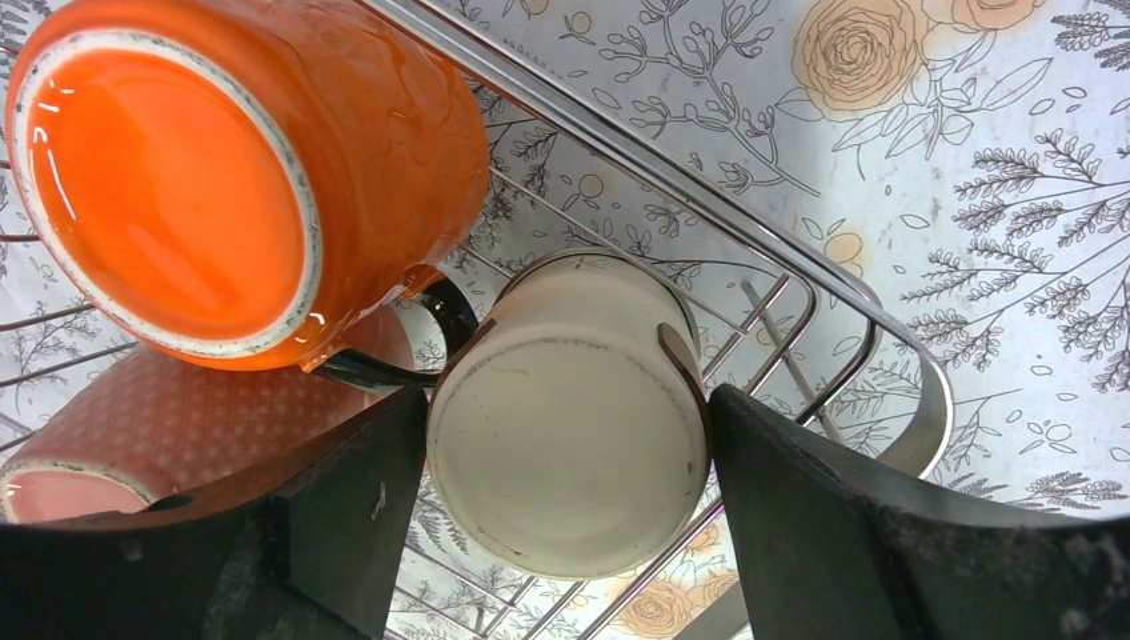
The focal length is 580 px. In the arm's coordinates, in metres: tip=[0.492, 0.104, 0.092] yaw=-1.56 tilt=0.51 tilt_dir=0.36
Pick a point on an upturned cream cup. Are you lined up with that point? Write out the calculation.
Upturned cream cup: at (566, 460)
Where the gripper would land: (567, 397)
Error right in the image ~ 0.005 m
Error up in the image ~ -0.002 m
Image right, in the arm's axes = (cos(yaw), sin(yaw)) = (cos(-1.56), sin(-1.56)) = (0.011, -1.000)
Image up, in the arm's axes = (-sin(yaw), cos(yaw)) = (1.000, 0.011)
Move = error right * image right + error up * image up = 0.005 * (0.011, -1.000) + (-0.002) * (1.000, 0.011) = (-0.002, -0.005) m
Goal = tip + move = (0.492, 0.104) + (-0.002, -0.005) = (0.490, 0.099) m
Length of the move = sqrt((-0.002)**2 + (-0.005)**2) = 0.005 m
Lined up (within 0.02 m)? 0.005 < 0.02, so yes
